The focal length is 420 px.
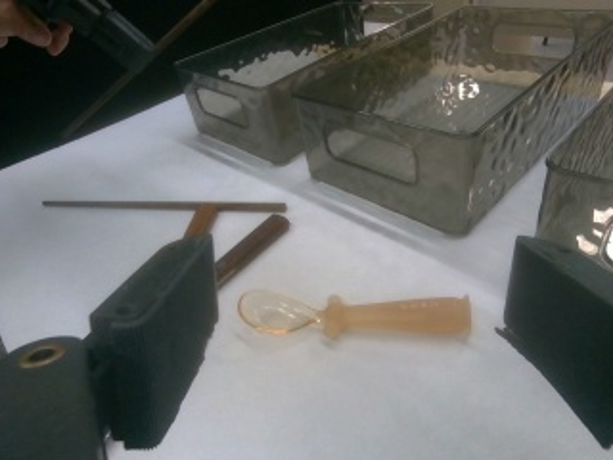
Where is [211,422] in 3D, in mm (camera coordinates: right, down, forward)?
(-47, 97, 210)

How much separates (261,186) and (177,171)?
0.341 feet

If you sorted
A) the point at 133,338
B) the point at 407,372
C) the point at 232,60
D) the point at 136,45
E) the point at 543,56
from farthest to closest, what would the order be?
the point at 232,60 → the point at 543,56 → the point at 136,45 → the point at 407,372 → the point at 133,338

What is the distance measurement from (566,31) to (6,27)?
466 mm

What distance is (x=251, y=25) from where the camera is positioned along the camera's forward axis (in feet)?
3.611

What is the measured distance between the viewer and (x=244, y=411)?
0.694 feet

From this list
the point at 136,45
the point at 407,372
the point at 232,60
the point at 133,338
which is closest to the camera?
the point at 133,338

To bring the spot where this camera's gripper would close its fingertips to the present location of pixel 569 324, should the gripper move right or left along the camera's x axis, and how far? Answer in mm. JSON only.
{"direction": "right", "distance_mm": 36}

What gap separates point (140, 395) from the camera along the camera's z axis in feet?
0.222

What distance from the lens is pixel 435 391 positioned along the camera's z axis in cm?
20.1

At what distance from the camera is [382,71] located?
0.386 meters

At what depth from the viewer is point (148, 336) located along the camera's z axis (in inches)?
2.61

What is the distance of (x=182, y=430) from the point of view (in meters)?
0.210

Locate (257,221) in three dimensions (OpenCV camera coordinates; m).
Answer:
(-0.038, -0.007, 0.333)

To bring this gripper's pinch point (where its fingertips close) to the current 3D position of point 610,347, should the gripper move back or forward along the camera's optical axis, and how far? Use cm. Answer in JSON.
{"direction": "back", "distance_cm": 4.6}

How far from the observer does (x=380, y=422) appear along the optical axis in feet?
0.637

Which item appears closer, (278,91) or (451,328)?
(451,328)

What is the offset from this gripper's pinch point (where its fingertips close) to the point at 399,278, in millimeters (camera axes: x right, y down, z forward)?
(45, 22, 148)

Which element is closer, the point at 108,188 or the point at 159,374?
the point at 159,374

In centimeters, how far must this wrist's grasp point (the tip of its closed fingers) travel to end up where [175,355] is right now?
5.3

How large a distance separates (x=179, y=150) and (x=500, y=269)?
1.131 feet

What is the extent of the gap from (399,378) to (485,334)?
5.4cm

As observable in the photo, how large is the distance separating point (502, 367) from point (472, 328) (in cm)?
2.6

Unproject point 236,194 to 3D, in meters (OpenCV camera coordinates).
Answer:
(-0.061, -0.031, 0.368)

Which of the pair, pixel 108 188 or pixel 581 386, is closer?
pixel 581 386

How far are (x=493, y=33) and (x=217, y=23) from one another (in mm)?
815

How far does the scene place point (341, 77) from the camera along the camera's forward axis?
0.350m
